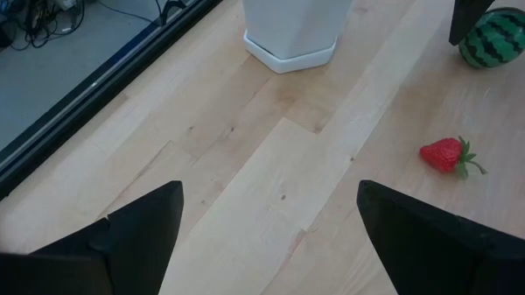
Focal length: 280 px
Q1. Is the green striped toy watermelon lost if only the left half of the frame is kept?
A1. yes

Q2. If y increases upward from the bottom of the image, is the y of the green striped toy watermelon minus the y of the small strawberry located at x=446, y=155 negative or positive?
A2. positive

Q3. Seen from the camera, would moving leftward make the gripper's sideways miss of the green striped toy watermelon worse?
A3. yes

Q4. In standard image coordinates, where y grows downward, which of the green striped toy watermelon or the small strawberry located at x=446, y=155 has the smaller y value?
A4. the green striped toy watermelon

